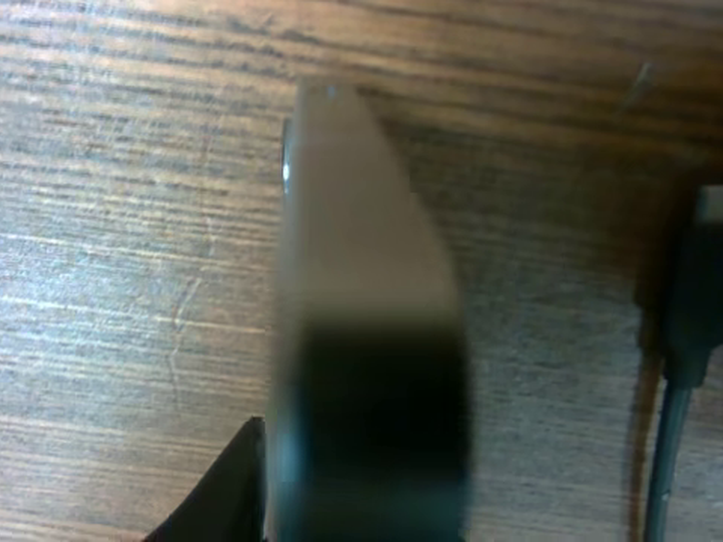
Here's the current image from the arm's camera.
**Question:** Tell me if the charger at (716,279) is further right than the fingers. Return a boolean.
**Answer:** true

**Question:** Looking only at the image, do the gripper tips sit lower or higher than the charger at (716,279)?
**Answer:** lower

